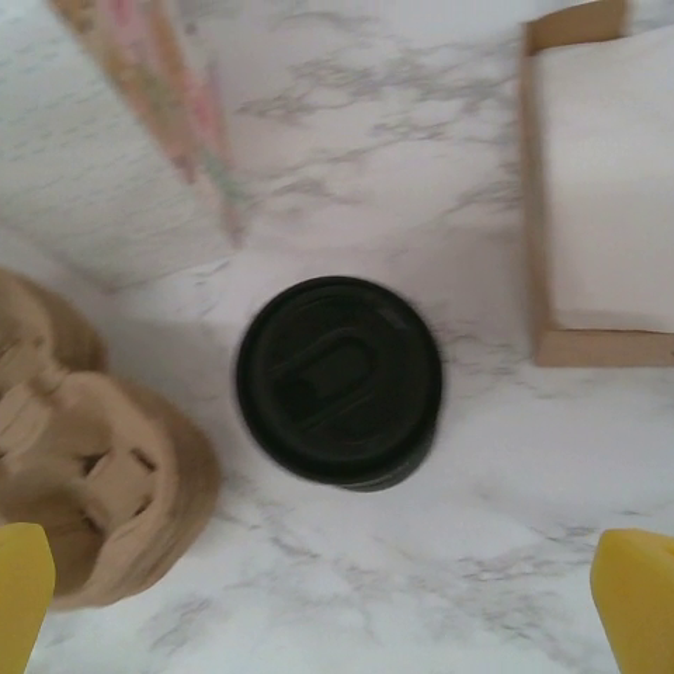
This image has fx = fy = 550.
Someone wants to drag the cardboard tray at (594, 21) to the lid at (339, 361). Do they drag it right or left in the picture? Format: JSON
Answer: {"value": "left"}
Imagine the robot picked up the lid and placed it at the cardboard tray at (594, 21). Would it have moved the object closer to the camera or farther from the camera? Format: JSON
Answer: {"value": "farther"}
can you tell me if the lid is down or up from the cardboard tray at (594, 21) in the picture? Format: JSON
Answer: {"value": "down"}
